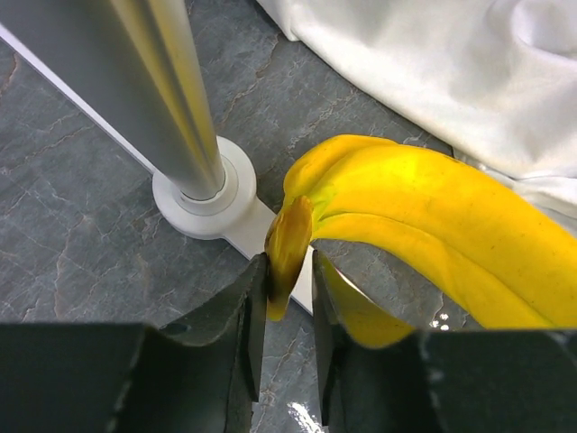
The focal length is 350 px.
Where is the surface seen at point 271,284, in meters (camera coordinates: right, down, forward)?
(-0.008, 0.025, 0.133)

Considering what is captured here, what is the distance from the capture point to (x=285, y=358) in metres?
0.219

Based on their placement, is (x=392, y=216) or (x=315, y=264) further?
(x=392, y=216)

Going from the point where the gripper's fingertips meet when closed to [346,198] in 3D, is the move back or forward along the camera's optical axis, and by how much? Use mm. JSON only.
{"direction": "forward", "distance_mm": 21}

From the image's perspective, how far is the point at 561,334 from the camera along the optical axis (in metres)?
0.034

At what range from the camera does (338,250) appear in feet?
0.755

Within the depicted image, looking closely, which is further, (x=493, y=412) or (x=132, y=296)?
(x=132, y=296)

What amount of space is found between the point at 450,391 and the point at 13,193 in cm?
25.2

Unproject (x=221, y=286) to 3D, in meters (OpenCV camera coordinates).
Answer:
(-0.045, 0.042, 0.218)

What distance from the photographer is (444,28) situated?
0.214 m

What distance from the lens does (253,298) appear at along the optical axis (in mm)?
99

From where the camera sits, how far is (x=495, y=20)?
0.661ft

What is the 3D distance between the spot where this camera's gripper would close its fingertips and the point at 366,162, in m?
0.060

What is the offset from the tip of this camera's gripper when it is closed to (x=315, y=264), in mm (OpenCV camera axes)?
(10, -2, -20)

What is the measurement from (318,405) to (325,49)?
22.7 centimetres

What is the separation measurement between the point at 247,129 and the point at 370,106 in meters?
0.086

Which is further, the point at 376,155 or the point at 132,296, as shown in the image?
the point at 132,296

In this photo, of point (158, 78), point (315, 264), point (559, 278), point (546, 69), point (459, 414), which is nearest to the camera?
point (459, 414)

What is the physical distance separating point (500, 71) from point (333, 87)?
102 mm

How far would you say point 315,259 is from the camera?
0.139 m

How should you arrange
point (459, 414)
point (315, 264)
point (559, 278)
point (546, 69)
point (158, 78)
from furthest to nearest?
point (546, 69)
point (559, 278)
point (315, 264)
point (158, 78)
point (459, 414)

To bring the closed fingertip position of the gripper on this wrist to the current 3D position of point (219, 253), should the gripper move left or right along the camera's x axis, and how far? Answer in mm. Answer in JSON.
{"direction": "left", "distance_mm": 44}

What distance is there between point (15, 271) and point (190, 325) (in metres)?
0.187

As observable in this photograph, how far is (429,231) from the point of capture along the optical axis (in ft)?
0.595

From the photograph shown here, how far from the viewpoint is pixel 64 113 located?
0.213m

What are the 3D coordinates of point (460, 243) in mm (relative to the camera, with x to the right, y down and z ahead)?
(83, 13, 176)

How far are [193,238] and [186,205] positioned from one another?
0.128 feet
